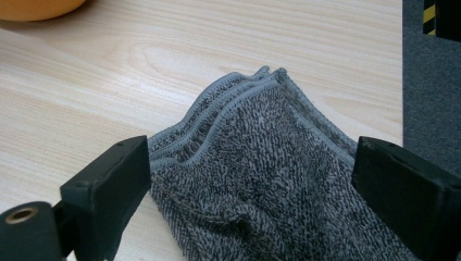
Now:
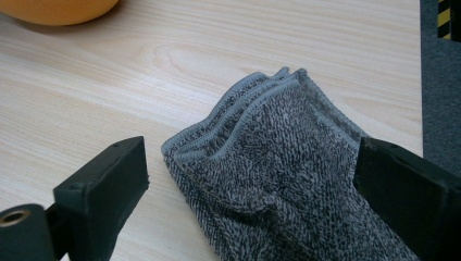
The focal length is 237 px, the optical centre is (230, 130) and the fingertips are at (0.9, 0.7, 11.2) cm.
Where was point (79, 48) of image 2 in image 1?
[48, 45]
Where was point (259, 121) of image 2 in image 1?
[233, 125]
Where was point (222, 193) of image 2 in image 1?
[194, 202]
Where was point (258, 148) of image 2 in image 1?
[232, 153]
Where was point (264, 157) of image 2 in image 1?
[238, 163]
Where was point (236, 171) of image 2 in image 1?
[211, 177]
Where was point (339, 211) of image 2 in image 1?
[315, 220]
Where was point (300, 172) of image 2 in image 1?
[275, 179]
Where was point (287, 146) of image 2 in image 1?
[262, 152]
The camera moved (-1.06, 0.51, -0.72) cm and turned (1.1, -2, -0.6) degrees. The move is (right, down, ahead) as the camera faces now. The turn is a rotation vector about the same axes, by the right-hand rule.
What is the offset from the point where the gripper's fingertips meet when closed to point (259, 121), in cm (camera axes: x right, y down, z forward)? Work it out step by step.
Match in image 1: (233, 125)
Lens distortion: small
Without the rotation = (233, 125) rotated by (-1.1, 2, 0.6) degrees = (241, 130)
Parallax in x = 241 − 259 = -18 px
Pixels from centre = 241 − 230 = 11 px
Depth = (focal length × move right − pixels from centre × move ahead) / parallax = (237 × (-1.06) − 11 × (-0.72)) / (-18) = (-251.22 − (-7.92)) / (-18) = -243.3 / (-18) = 13.5 cm
Right of the camera = (x − centre x) × depth / focal length = (259 − 230) × 13.5 / 237 = 1.7 cm
Down from the camera = (y − centre y) × depth / focal length = (121 − 130) × 13.5 / 237 = -0.5 cm
From the fingertips = (right, down, depth) − fingertips = (1.7, -0.5, 13.5) − (0.9, 0.7, 11.2) = (0.8, -1.2, 2.3) cm
Between the fingers? no
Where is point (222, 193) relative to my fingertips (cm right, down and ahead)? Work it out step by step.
Match in image 1: (194, 202)
Lens distortion: small
Without the rotation = (194, 202) rotated by (-1.1, 2, 0.6) degrees = (201, 206)
Parallax in x = 201 − 222 = -21 px
Pixels from centre = 201 − 230 = -29 px
Depth = (focal length × move right − pixels from centre × move ahead) / parallax = (237 × (-1.06) − (-29) × (-0.72)) / (-21) = (-251.22 − 20.88) / (-21) = -272.1 / (-21) = 13.0 cm
Right of the camera = (x − centre x) × depth / focal length = (222 − 230) × 13.0 / 237 = -0.4 cm
Down from the camera = (y − centre y) × depth / focal length = (193 − 130) × 13.0 / 237 = 3.5 cm
From the fingertips = (right, down, depth) − fingertips = (-0.4, 3.5, 13.0) − (0.9, 0.7, 11.2) = (-1.3, 2.8, 1.8) cm
Between the fingers? no
